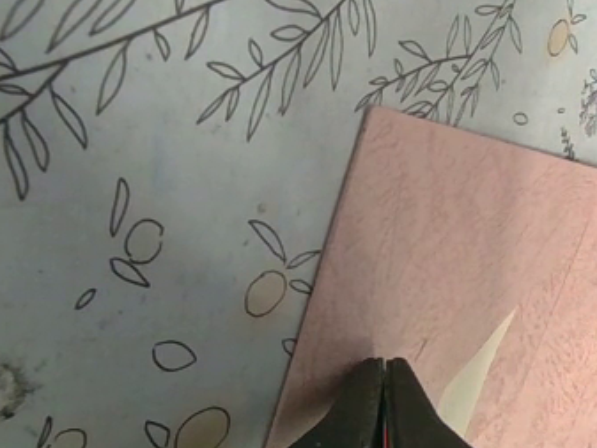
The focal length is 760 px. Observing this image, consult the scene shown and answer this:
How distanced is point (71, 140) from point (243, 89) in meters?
0.024

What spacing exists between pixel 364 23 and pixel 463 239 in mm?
59

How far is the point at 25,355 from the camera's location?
0.091 m

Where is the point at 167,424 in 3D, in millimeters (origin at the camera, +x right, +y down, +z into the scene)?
(-19, 29, 113)

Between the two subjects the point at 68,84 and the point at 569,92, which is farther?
the point at 569,92

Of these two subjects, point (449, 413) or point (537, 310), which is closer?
point (449, 413)

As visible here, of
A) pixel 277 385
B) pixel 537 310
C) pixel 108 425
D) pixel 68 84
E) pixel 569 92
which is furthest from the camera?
pixel 537 310

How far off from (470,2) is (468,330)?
0.251 ft

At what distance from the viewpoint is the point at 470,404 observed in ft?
0.626

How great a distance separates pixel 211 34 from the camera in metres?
0.094

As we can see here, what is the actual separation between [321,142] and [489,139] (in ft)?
0.162

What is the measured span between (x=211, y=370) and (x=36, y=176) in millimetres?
44

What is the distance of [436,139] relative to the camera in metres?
0.136

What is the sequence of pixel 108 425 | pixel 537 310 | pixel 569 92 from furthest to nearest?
pixel 537 310, pixel 569 92, pixel 108 425

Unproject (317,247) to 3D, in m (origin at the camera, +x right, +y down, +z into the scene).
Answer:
(0.003, 0.004, 0.124)

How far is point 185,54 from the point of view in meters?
0.092

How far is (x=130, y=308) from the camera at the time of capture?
100 millimetres

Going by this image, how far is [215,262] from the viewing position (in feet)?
0.355

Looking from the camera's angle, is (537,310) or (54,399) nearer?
(54,399)

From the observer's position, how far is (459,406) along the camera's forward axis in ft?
0.610

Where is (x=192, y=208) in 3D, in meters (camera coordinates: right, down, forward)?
(-0.013, -0.002, 0.102)

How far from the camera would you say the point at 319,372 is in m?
0.136

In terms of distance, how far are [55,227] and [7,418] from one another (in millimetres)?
24
